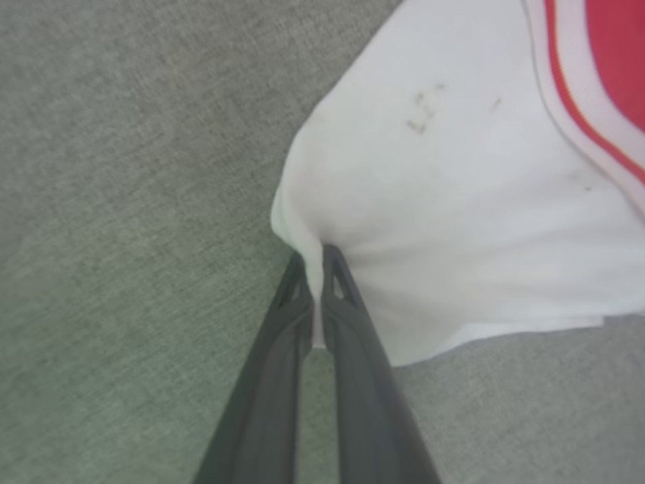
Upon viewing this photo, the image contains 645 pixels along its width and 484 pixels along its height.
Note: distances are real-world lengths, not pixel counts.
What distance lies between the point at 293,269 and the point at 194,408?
5.4cm

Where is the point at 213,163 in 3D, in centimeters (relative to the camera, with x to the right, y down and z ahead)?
(-2.9, -2.1, 8.7)

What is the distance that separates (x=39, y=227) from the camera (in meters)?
0.087

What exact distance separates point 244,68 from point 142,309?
2.79 inches

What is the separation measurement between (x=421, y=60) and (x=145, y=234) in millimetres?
89

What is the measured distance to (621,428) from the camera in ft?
0.402

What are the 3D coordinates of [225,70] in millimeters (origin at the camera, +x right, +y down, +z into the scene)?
(-25, -44, 82)

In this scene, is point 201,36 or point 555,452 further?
point 555,452

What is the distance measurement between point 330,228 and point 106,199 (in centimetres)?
6.0

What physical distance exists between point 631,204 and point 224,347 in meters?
0.136

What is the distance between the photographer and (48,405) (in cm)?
9.8

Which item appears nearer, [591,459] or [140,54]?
[140,54]

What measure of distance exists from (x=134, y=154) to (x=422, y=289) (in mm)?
89

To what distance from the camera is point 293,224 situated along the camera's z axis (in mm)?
91

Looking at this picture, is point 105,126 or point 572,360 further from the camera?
point 572,360

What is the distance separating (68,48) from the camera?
80 mm

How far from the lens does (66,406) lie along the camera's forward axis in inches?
3.86

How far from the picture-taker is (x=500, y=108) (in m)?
0.093

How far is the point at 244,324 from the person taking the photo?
96 millimetres

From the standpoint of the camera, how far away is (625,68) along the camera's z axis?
9.5cm

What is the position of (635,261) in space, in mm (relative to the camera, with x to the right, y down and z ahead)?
(104, 7, 102)
